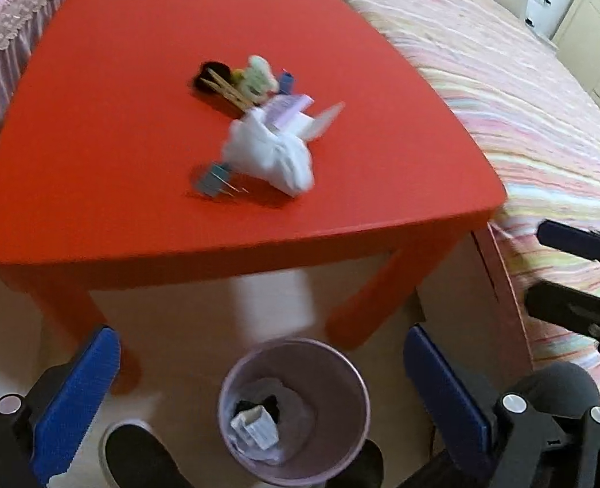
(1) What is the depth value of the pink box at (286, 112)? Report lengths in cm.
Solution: 29.0
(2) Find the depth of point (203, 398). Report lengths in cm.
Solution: 58.8
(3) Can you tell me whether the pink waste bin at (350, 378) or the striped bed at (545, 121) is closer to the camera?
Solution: pink waste bin
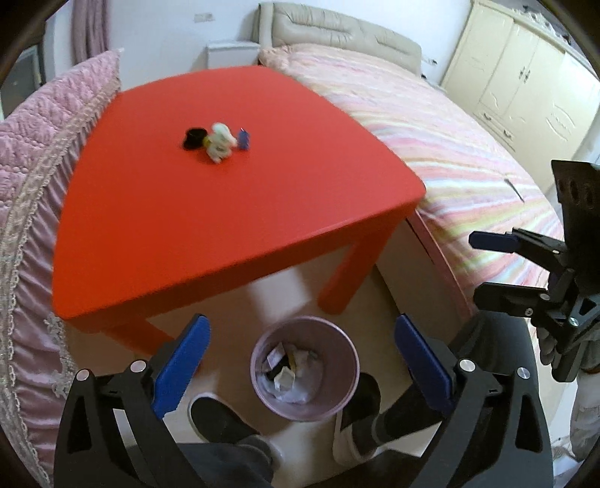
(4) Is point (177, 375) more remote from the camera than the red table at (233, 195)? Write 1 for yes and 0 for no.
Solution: 0
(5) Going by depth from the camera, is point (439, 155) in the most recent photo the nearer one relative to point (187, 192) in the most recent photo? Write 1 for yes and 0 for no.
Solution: 0
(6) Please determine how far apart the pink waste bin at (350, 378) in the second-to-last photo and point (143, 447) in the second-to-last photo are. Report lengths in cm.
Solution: 35.4
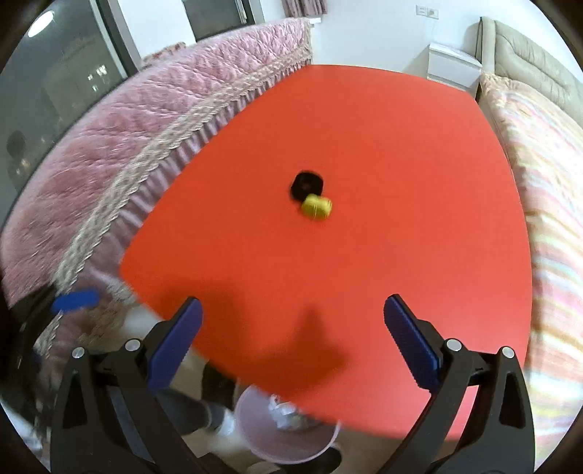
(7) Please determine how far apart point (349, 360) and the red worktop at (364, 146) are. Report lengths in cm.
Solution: 27.1
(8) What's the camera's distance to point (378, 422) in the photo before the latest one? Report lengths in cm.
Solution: 38.2
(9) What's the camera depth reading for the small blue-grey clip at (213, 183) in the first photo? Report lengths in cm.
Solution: 23.7
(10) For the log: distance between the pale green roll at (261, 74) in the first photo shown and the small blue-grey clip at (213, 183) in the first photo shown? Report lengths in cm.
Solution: 12.7
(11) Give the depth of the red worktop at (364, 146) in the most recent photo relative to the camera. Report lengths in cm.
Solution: 29.0
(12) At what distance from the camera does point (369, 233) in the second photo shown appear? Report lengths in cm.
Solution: 28.5
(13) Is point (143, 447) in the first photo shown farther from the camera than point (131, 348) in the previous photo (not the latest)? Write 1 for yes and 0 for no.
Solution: 1
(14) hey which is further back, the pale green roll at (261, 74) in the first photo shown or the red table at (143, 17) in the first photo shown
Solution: red table
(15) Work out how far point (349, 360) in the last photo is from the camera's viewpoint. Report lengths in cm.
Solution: 16.0
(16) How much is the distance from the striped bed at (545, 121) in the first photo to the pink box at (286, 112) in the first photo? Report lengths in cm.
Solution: 84.2
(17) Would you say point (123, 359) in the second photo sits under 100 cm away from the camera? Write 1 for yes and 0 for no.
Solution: 1
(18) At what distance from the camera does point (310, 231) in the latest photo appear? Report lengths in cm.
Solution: 23.1
